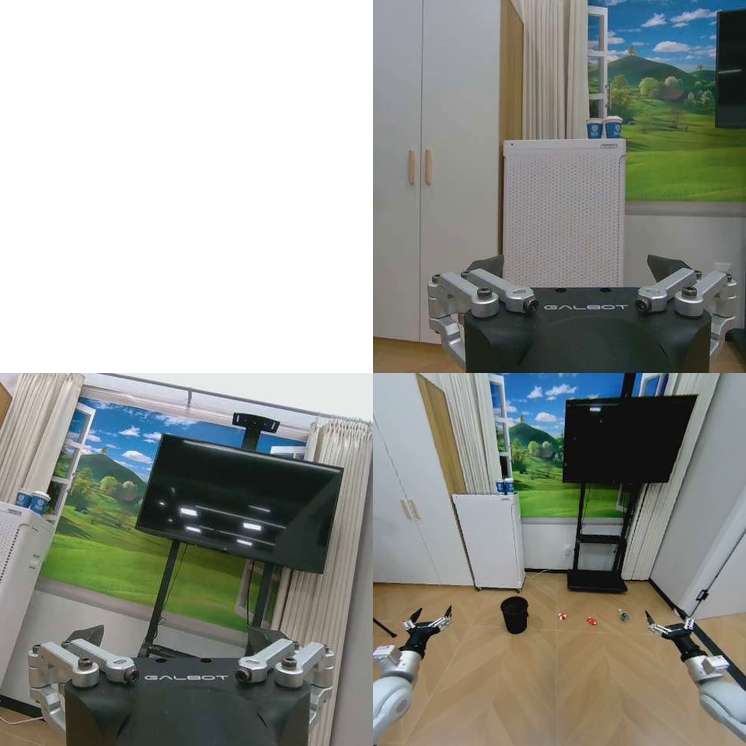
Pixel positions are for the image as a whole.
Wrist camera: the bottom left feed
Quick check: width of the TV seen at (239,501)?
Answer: 0.55m.
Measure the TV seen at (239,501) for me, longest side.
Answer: 0.94m.
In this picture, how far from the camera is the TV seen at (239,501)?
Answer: 1.54m.
